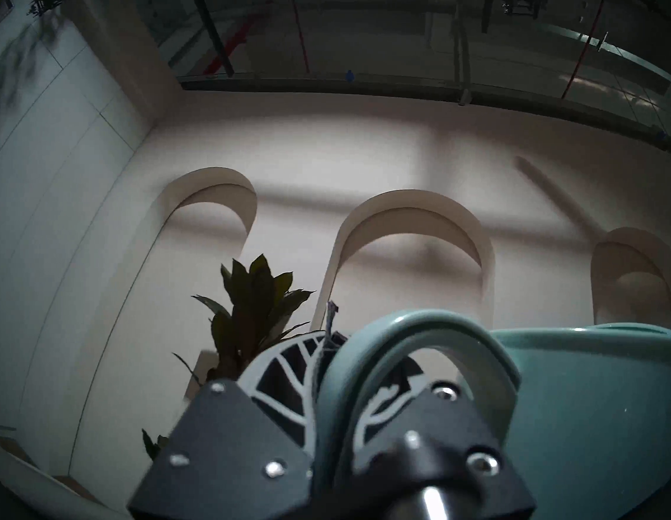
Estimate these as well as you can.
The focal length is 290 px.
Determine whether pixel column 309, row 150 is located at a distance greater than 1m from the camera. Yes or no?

yes

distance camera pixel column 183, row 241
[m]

1.81m

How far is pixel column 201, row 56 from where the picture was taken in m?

3.23m

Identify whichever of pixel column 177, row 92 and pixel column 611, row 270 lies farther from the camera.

pixel column 177, row 92

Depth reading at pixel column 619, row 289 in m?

1.34m

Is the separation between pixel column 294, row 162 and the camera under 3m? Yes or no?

yes

